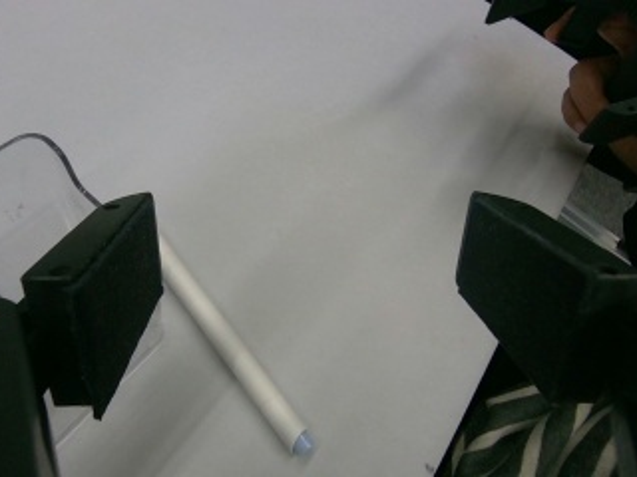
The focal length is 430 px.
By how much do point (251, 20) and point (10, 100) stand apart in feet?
0.621

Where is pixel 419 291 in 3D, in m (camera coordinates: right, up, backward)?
(0.060, -0.032, -0.268)

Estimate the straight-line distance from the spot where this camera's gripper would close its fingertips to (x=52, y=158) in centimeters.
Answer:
9.8

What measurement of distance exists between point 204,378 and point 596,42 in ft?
1.080

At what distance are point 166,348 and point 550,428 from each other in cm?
21.6

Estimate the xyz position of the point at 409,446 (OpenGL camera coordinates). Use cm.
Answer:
(4.5, -10.6, -22.3)

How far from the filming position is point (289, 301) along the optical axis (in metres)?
0.242

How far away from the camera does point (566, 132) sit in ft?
1.244

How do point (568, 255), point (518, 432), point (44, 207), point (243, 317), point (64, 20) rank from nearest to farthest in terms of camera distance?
point (568, 255)
point (44, 207)
point (243, 317)
point (518, 432)
point (64, 20)

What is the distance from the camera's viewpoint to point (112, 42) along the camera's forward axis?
29.7 cm

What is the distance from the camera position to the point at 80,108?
0.265 m

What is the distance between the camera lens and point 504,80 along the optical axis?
39.2 centimetres

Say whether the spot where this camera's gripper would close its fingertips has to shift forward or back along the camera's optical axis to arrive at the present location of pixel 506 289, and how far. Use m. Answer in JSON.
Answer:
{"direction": "back", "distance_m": 0.018}

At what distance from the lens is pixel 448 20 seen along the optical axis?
416 millimetres

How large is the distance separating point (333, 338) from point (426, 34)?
0.299 m

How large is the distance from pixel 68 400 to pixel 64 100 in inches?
10.13

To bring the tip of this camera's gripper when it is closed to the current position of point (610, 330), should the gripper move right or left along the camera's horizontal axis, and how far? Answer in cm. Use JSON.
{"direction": "right", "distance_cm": 4.9}

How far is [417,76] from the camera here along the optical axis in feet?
1.196

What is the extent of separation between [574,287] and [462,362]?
0.626 ft

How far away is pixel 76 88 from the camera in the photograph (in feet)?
0.890

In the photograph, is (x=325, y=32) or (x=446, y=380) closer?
(x=446, y=380)

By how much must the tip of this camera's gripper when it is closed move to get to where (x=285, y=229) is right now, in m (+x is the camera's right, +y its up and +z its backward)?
(-0.020, 0.007, -0.152)

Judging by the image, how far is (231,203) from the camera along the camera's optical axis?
26.2cm

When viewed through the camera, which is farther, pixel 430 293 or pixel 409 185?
pixel 409 185

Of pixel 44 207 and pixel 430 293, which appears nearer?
pixel 44 207

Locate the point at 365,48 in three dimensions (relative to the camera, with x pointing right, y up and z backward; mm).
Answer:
(38, 159, -366)

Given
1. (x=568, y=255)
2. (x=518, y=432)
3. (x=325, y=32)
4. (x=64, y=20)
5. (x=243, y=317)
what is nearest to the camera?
(x=568, y=255)
